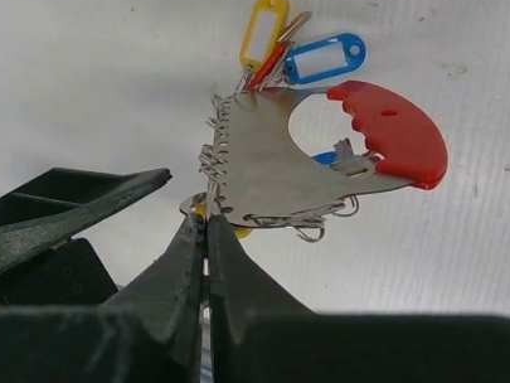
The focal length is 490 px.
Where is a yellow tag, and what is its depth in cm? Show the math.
Location: (270, 10)
Edges: (248, 24), (279, 36)
Span in the image = sqrt((279 - 248)^2 + (36 - 24)^2) = 33 px
Physical span: about 2.1 cm
Depth = focal length * physical span / span in the image = 490 * 2.1 / 33 = 31.2 cm
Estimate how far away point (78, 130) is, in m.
0.417
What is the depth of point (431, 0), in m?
0.254
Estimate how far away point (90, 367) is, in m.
0.032
